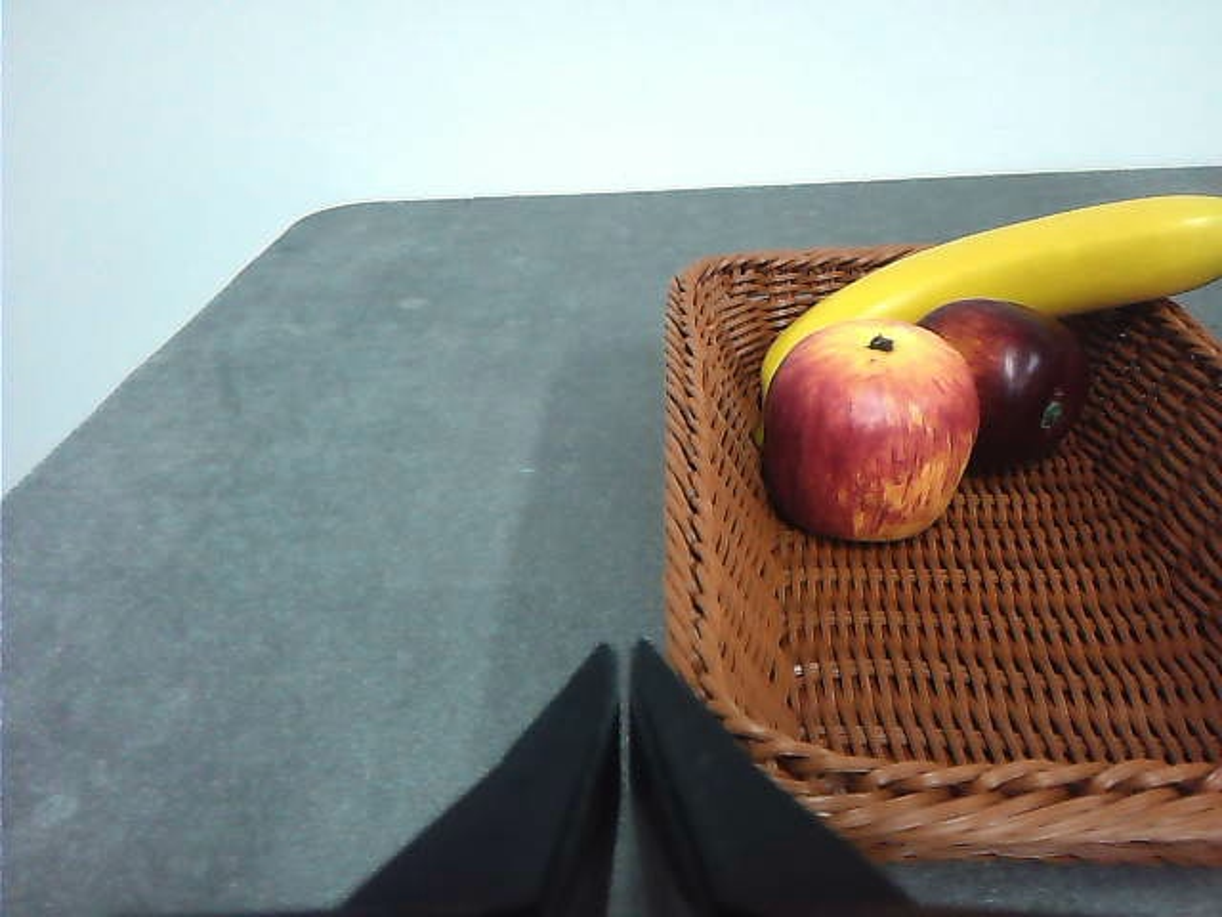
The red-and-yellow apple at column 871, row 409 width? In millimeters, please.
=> 67 mm
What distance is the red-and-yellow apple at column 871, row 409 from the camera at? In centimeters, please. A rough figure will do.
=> 27 cm
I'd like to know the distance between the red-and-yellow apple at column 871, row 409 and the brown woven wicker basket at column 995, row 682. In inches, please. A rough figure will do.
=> 3 in
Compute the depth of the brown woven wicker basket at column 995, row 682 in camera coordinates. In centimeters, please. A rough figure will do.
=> 25 cm
